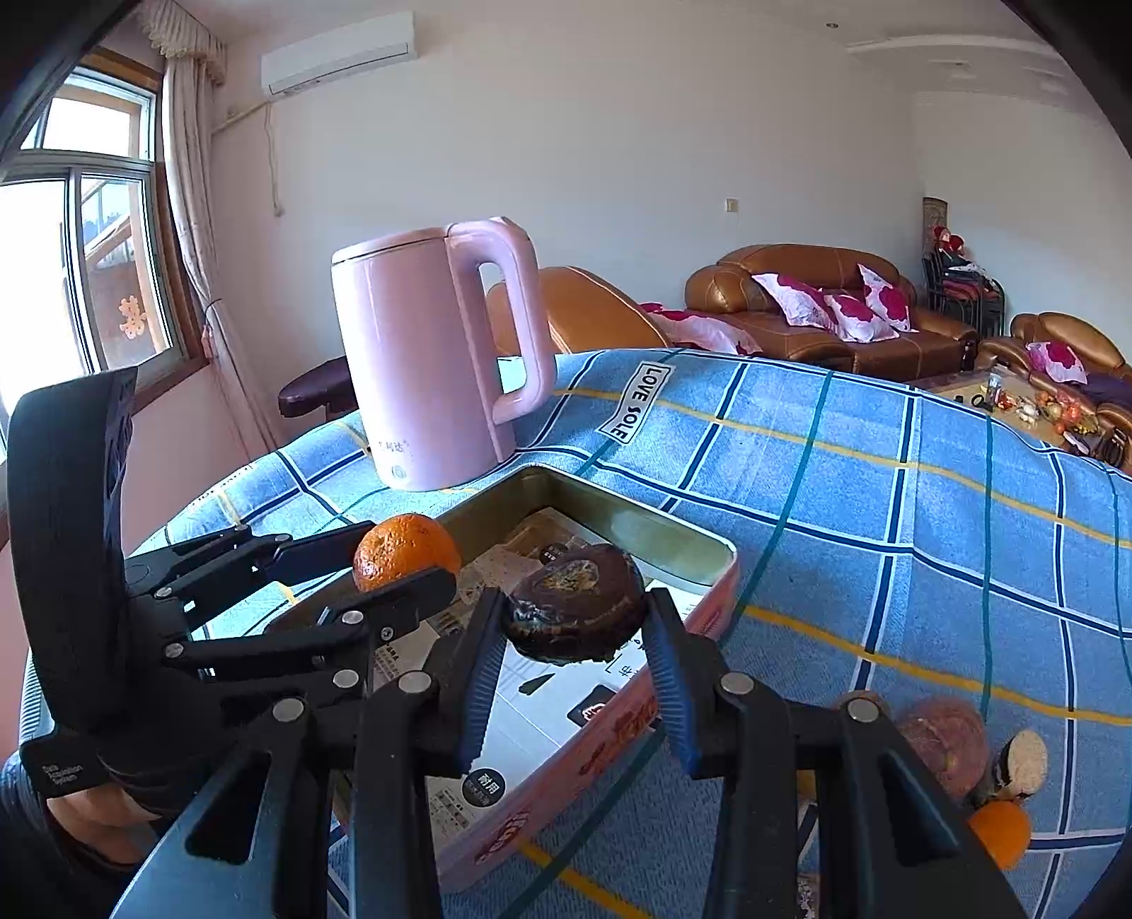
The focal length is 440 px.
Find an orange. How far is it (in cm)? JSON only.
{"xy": [410, 543], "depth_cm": 16.3}
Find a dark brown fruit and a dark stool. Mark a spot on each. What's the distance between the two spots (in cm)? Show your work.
Dark brown fruit: pixel (579, 607), depth ≈ 10.4 cm
Dark stool: pixel (327, 384), depth ≈ 156.3 cm
Offset in the image plane ≈ 110.8 cm
Depth offset = 156.3 - 10.4 = 145.9 cm
Straight-line distance = sqrt(offset in the image plane^2 + depth offset^2) = sqrt(110.8^2 + 145.9^2) = 183.2 cm
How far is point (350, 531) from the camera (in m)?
0.175
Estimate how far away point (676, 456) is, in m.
0.328
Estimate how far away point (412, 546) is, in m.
0.163
